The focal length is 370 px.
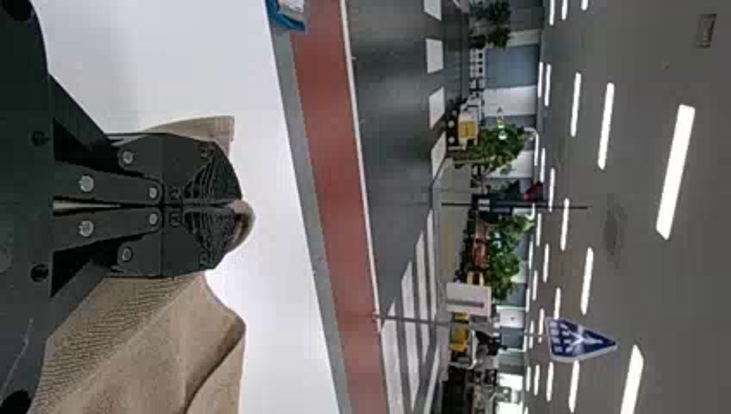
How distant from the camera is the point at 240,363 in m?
0.41

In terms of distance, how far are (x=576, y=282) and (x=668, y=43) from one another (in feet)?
15.66

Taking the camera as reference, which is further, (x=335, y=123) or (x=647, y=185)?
(x=647, y=185)

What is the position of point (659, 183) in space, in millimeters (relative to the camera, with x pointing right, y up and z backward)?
(2998, 221, -3773)

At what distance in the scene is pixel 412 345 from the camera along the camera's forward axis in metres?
5.36

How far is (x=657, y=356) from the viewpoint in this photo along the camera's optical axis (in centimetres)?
368.3

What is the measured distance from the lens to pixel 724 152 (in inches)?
107.18

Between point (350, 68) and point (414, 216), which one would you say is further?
point (414, 216)

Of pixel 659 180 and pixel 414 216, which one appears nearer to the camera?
pixel 659 180

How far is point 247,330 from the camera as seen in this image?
469 millimetres

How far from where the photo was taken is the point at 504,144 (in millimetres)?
8742

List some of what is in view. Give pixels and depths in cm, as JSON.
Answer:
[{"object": "towel", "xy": [147, 344], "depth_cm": 30.4}]

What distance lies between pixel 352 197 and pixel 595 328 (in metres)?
5.01

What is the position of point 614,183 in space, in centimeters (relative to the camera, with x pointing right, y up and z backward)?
(347.9, 30.3, -517.7)

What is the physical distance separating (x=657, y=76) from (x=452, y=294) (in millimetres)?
5065

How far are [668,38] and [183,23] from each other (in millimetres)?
4786

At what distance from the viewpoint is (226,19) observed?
1.393ft

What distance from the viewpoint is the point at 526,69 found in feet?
42.90
